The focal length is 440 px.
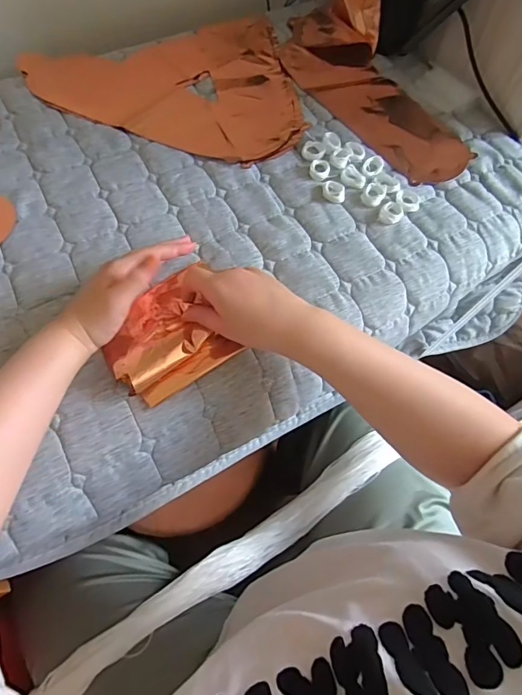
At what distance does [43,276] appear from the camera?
500mm

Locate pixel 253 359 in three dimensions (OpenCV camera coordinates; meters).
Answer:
(-0.007, 0.010, 0.462)

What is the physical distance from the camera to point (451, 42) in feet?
1.975

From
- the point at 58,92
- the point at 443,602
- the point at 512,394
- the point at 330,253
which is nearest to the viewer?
the point at 443,602

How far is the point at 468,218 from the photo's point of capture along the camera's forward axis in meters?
0.533

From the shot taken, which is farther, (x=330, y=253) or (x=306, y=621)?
(x=330, y=253)

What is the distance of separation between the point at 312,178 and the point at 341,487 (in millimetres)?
416

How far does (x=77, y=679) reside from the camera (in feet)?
1.743

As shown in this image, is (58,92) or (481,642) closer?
(481,642)

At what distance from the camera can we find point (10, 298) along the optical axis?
0.491 meters

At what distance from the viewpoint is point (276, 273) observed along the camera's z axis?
50.5cm

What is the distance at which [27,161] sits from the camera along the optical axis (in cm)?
57.2

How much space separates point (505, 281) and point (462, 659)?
57.3 centimetres

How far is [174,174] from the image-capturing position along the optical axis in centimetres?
56.7

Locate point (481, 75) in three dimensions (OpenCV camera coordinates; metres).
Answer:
(0.323, -0.399, 0.586)

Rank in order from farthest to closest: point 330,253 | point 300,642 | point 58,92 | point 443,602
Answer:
point 58,92, point 330,253, point 300,642, point 443,602

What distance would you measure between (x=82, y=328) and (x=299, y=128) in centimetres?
40.3

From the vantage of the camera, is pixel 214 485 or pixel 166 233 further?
pixel 214 485

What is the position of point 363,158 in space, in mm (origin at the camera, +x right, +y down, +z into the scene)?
(140, -259, 569)

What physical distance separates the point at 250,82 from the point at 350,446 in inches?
22.17

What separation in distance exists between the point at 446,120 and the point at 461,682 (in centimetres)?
64.7

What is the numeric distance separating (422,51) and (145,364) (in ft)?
2.107

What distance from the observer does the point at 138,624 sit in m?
0.544
